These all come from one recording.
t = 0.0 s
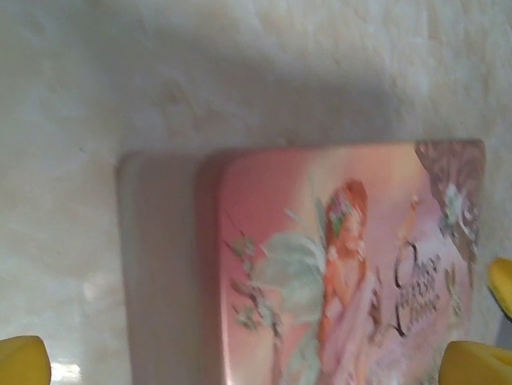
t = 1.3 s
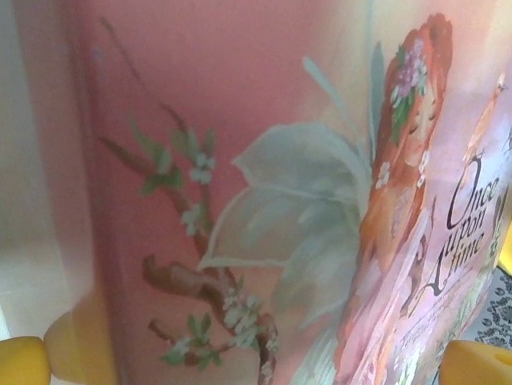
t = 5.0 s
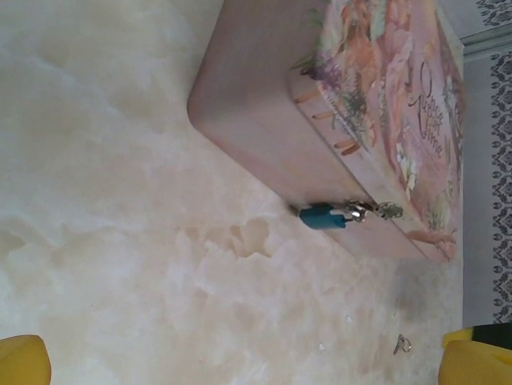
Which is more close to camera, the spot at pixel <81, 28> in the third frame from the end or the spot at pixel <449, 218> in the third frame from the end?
The spot at pixel <81, 28> in the third frame from the end.
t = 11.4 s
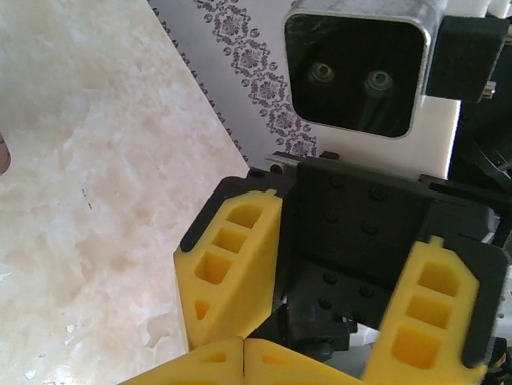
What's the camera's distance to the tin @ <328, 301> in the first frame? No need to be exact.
~7in.
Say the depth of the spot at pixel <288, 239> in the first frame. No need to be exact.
~6in.
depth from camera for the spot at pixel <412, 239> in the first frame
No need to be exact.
~9in.
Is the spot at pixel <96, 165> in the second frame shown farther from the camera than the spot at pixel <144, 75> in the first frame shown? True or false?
False.
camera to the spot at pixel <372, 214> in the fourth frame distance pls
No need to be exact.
~6in.
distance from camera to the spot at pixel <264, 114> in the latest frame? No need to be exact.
~28in.
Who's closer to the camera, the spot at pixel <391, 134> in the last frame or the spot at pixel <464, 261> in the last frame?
The spot at pixel <464, 261> in the last frame.
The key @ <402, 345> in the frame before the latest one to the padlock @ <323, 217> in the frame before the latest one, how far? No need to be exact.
~11in.
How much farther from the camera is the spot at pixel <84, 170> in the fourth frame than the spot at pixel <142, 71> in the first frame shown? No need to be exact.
8in.
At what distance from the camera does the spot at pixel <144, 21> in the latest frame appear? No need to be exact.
~23in.
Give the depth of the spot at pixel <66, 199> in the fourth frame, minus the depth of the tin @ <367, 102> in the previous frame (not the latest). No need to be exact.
6in.
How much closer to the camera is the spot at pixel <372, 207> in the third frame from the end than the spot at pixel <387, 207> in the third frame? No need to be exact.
6in.
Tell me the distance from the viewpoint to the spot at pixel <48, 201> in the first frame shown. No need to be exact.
~7in.
